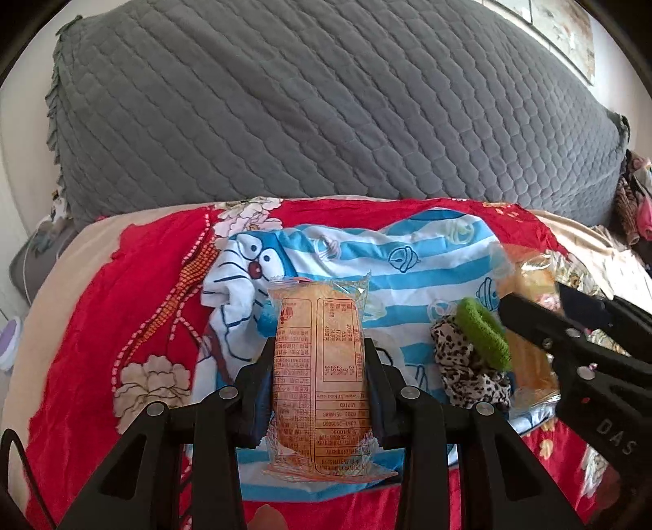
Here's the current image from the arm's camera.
| the point at (473, 325) range from camera | 18 centimetres |
| the point at (128, 289) or the point at (195, 80) farther away | the point at (195, 80) |
| closer: the cartoon cloth at (408, 261) or the point at (395, 191) | the cartoon cloth at (408, 261) |
| the point at (411, 245) distance from viewpoint | 26 centimetres |
| measured depth of the point at (428, 326) | 23 centimetres |
| the cartoon cloth at (408, 261) to the point at (395, 191) straight line | 27 centimetres |
| the point at (461, 216) range from camera | 25 centimetres |
